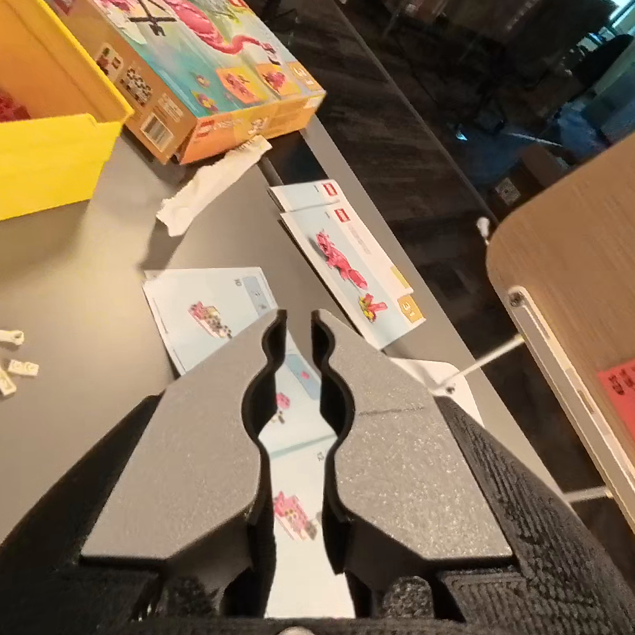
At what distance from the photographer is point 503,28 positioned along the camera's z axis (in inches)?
161.86

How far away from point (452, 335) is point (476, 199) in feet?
8.028

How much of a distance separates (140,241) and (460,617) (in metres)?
0.408

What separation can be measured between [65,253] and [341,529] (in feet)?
1.203

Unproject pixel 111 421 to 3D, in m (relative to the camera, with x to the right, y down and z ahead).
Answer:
(-0.150, 0.077, 0.306)

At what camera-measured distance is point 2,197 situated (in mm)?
319

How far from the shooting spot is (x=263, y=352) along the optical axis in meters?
0.110

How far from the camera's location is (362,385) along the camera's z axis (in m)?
0.098

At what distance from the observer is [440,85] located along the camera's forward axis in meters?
3.623

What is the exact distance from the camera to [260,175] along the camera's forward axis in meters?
0.555

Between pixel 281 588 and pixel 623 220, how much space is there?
1.253ft

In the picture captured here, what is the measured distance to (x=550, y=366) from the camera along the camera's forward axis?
0.354 m

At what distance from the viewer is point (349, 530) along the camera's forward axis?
68mm

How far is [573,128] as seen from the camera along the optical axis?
526.9 centimetres

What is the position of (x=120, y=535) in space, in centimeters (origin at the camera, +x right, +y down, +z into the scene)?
(-3.1, 3.4, 6.4)

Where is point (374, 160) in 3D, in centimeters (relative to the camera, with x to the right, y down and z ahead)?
(28.2, -78.1, 230.9)
